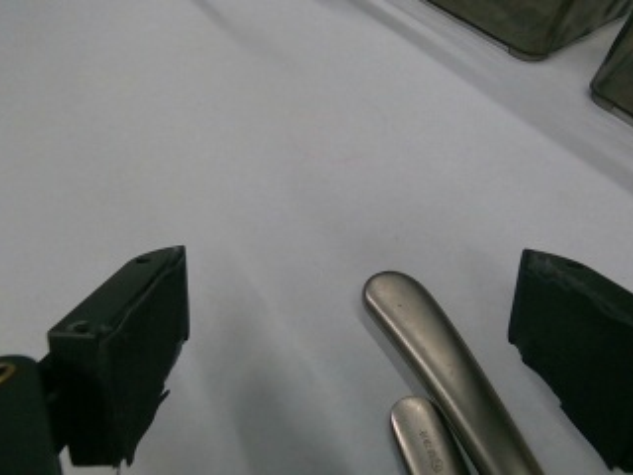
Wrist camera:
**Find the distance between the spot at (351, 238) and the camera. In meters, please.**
0.140m

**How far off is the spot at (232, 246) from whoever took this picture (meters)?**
0.139m

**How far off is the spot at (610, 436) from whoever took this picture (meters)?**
0.069m

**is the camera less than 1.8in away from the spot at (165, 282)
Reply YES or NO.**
NO

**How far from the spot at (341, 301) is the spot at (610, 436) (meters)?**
0.071m

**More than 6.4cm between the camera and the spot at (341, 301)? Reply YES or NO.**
YES

